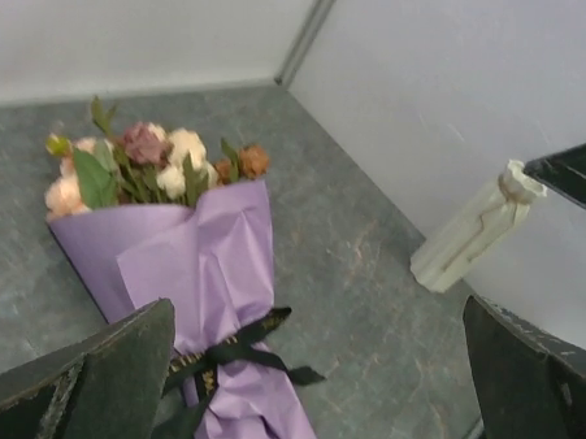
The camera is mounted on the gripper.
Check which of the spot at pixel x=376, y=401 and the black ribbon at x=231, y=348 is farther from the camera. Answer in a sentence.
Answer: Between the spot at pixel x=376, y=401 and the black ribbon at x=231, y=348, the one lying at greater depth is the spot at pixel x=376, y=401.
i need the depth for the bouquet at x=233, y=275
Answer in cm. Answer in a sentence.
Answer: The bouquet at x=233, y=275 lies at roughly 59.2 cm from the camera.
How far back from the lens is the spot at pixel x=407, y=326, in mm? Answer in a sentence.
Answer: The distance between the lens and the spot at pixel x=407, y=326 is 748 mm.
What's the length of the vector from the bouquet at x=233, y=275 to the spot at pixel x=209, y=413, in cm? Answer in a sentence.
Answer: distance from the bouquet at x=233, y=275 to the spot at pixel x=209, y=413 is roughly 16.5 cm
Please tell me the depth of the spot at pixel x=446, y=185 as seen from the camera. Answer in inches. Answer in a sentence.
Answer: Seen from the camera, the spot at pixel x=446, y=185 lies at a depth of 36.3 in.
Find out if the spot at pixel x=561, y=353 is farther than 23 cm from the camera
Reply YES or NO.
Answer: NO
